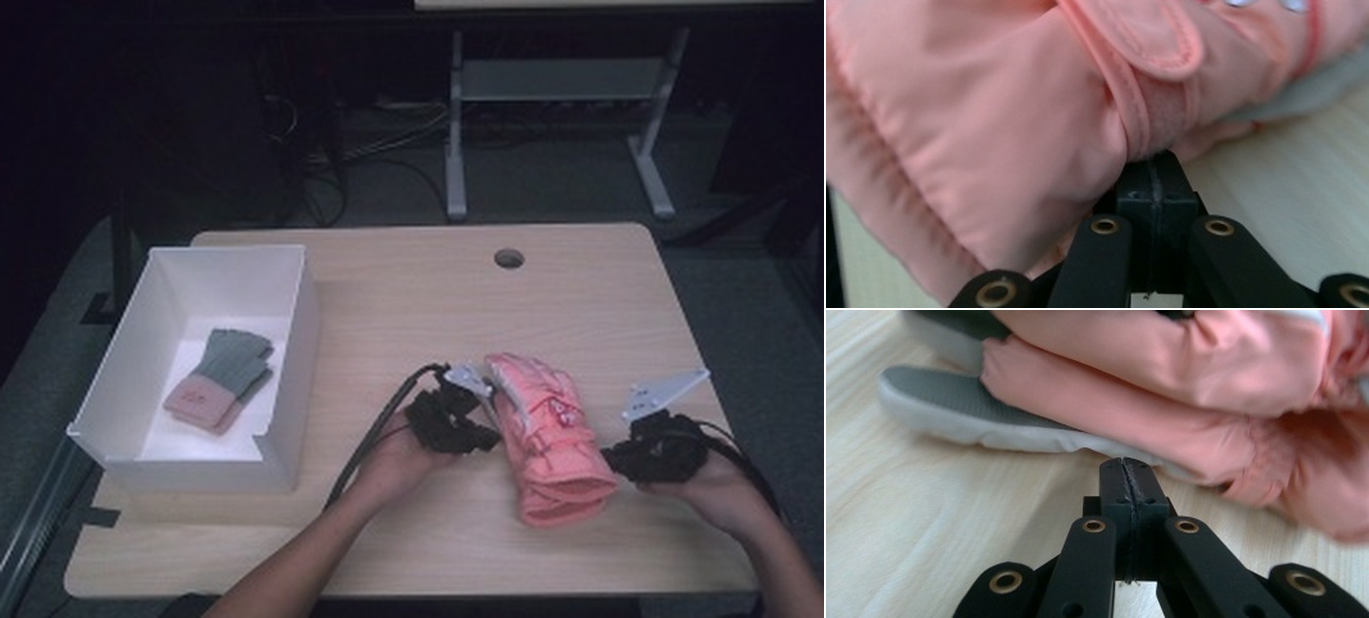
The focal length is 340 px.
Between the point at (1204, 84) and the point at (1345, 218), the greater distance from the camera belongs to the point at (1345, 218).
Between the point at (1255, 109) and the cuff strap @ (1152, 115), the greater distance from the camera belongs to the point at (1255, 109).
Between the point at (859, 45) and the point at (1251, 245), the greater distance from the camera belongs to the point at (859, 45).
